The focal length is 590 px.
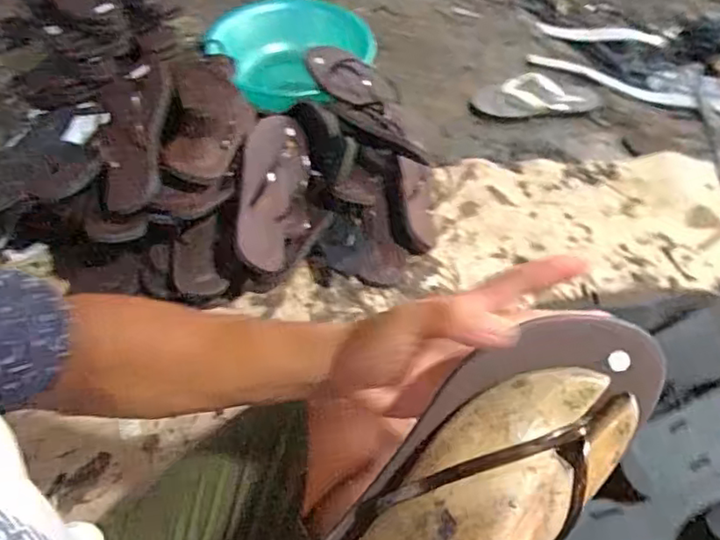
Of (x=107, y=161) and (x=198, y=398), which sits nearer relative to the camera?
(x=198, y=398)

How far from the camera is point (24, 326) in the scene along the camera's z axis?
13.69 inches

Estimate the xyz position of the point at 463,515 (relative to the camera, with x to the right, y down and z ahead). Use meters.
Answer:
(0.052, 0.123, 0.299)

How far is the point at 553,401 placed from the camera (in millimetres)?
321

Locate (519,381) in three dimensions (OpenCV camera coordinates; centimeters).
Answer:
(8.7, 6.1, 32.5)

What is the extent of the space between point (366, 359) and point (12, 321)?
0.207 meters

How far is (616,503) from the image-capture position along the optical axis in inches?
26.02

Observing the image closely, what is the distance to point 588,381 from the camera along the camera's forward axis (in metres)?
0.325

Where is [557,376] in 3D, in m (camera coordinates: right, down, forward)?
(0.108, 0.059, 0.328)

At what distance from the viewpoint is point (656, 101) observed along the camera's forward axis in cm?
126.4

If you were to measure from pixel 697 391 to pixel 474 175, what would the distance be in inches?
19.49

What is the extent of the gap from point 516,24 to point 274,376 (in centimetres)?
121.4

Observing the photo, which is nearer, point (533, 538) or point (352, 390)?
point (533, 538)

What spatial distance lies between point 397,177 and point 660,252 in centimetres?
45.1

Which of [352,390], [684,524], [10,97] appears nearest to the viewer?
[352,390]

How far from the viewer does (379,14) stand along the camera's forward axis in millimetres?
1406

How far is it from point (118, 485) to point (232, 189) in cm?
38.7

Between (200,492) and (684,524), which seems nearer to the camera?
(200,492)

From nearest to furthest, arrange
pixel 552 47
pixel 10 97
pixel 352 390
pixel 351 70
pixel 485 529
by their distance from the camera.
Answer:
pixel 485 529, pixel 352 390, pixel 351 70, pixel 10 97, pixel 552 47

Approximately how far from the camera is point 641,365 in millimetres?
338

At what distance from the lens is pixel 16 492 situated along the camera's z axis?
0.268 m

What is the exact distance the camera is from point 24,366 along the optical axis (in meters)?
0.339

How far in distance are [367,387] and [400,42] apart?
1.157 meters
